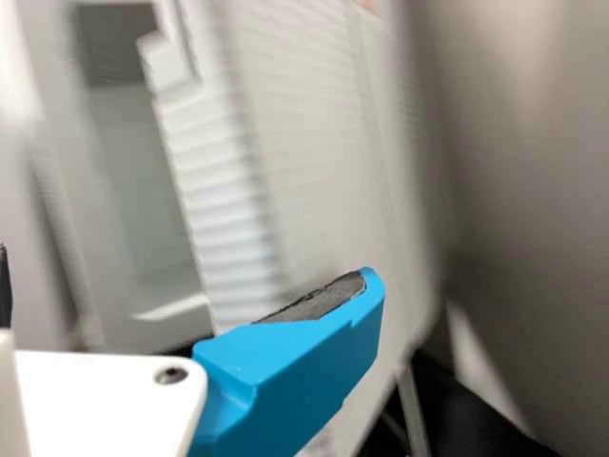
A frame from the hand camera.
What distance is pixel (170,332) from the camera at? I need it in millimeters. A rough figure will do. About 381 millimetres.
